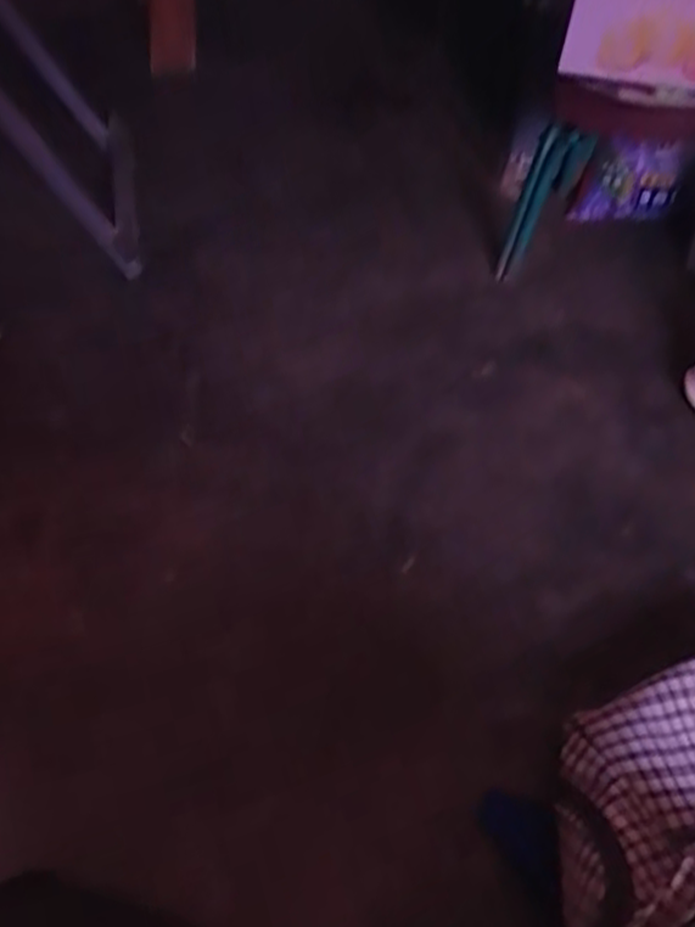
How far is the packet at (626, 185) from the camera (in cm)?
125.9
